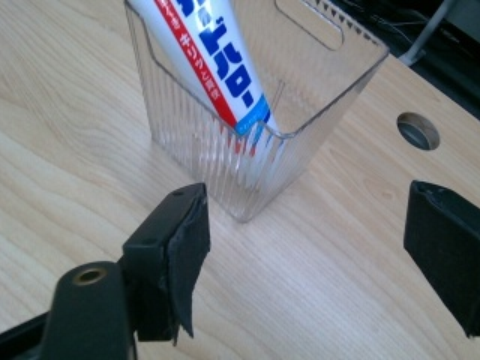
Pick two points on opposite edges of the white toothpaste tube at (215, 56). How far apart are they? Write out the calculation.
Physical size ≈ 3.9 cm
Edges: (182, 79), (241, 39)
Size in pixels = √((241 − 182)² + (79 − 39)²) = 71 px
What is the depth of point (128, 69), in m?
0.271
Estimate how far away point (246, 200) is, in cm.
19.9
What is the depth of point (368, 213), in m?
0.262
